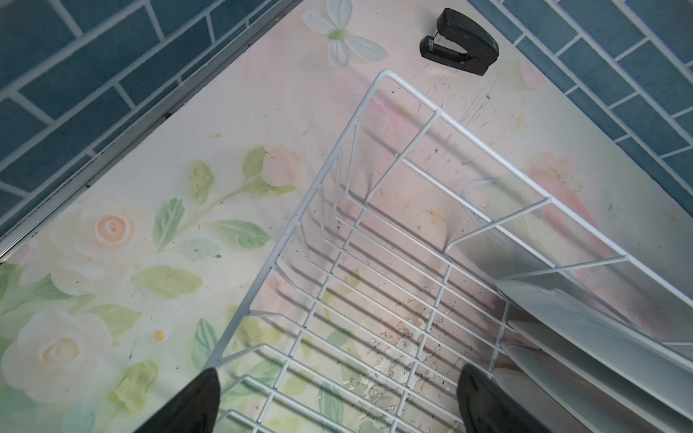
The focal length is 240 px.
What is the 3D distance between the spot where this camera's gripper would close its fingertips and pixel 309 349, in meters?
0.154

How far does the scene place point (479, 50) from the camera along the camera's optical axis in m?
0.334

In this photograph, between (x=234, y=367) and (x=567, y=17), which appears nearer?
(x=234, y=367)

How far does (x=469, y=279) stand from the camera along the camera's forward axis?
294 mm

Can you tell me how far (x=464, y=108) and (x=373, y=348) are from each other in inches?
12.97

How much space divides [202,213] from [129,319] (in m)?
0.104

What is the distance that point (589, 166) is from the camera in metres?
0.387

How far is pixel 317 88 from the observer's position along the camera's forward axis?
0.298 metres

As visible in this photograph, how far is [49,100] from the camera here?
0.699ft

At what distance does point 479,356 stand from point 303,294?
0.700ft

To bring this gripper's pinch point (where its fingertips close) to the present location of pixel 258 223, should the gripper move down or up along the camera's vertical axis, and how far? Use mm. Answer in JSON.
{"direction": "up", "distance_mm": 63}

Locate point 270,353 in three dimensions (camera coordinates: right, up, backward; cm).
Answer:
(-6.3, -10.2, -22.9)

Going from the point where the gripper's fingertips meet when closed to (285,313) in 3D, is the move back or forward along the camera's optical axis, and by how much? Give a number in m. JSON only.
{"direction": "forward", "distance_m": 0.144}

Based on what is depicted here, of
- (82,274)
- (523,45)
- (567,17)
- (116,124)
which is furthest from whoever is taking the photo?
(523,45)

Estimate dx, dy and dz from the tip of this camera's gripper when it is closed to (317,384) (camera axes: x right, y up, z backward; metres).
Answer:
(-0.018, -0.081, -0.139)

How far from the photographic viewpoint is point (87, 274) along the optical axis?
8.22 inches

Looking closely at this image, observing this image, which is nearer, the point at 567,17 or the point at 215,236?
the point at 215,236

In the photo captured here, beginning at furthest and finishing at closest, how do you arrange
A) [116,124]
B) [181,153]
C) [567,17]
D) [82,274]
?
[567,17]
[116,124]
[181,153]
[82,274]

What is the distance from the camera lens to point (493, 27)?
1.300 ft

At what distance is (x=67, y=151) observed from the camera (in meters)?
0.246

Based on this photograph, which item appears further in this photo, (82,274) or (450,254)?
(450,254)

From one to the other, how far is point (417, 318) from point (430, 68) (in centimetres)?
32.3

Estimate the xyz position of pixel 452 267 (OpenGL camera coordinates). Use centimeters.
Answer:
(13.9, -3.5, -29.2)

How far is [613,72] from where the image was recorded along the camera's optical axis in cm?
38.1

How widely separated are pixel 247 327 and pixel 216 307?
0.034 m

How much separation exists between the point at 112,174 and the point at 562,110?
2.038 ft

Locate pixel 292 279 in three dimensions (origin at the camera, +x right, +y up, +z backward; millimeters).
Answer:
(-45, -41, -246)
